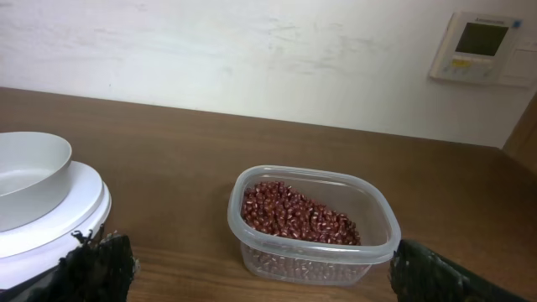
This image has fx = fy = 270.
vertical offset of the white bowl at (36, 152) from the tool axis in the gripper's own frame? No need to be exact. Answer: 57 mm down.
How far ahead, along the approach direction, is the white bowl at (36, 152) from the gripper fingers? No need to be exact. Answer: 203 mm.
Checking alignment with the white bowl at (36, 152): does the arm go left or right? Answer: Left.
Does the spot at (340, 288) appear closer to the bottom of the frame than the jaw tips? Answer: Yes.
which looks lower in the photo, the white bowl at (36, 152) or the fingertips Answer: The fingertips.
